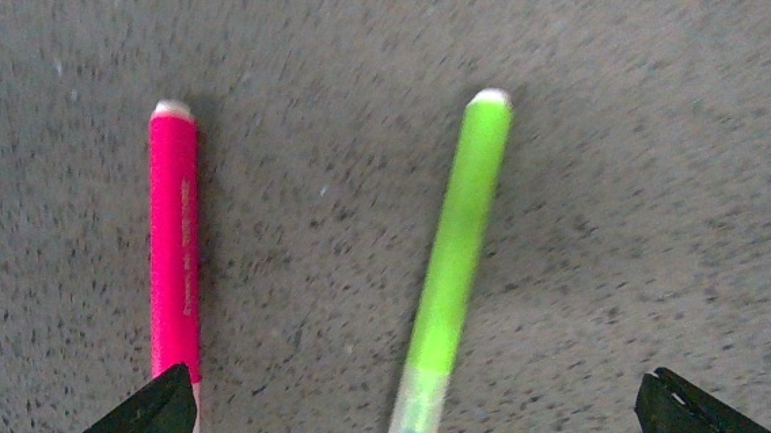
<question>Which ways, and how much each, should the gripper shift so its fingertips land on the pink pen at pixel x=173, y=126? Roughly is fine.</question>
<answer>Left 7 cm, up 2 cm and forward 11 cm</answer>
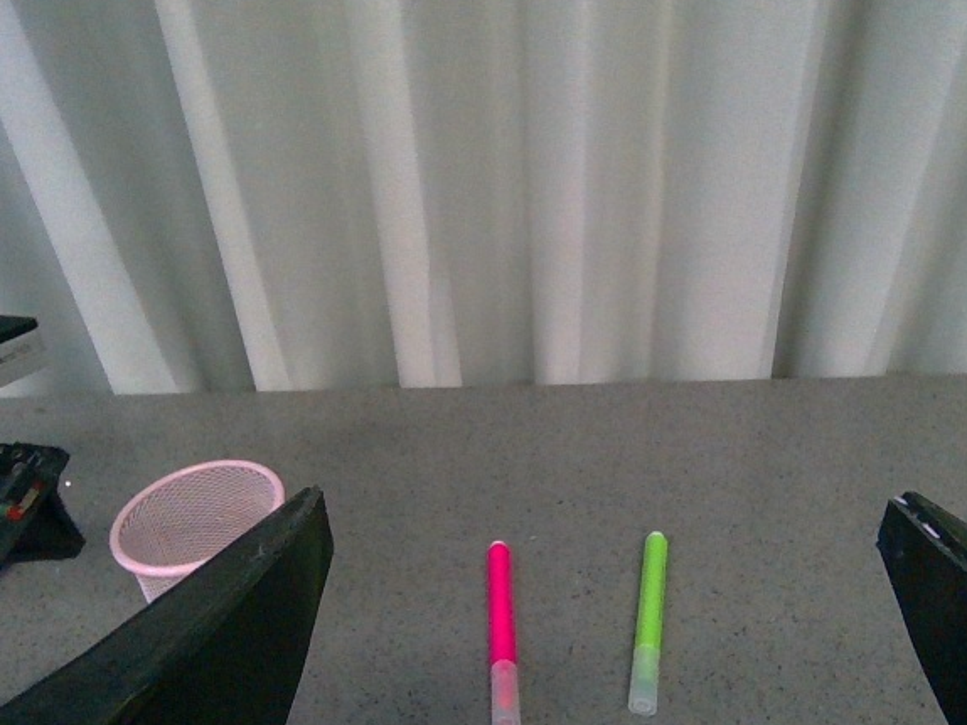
<question>Which ways, and how much each, should the gripper shift so its fingertips land on the pink pen at pixel x=499, y=562? Roughly is fine.</question>
<answer>Left 4 cm, down 28 cm and forward 25 cm</answer>
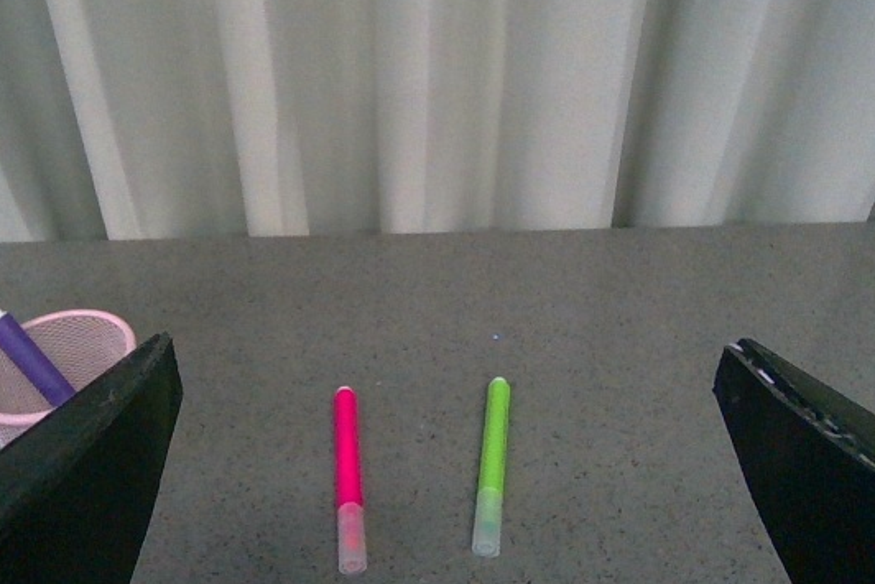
<question>Which ways, and how much each, should the gripper shift so its fingertips land on the pink pen at pixel x=347, y=464? Roughly is fine.</question>
<answer>Left 3 cm, down 28 cm and forward 20 cm</answer>
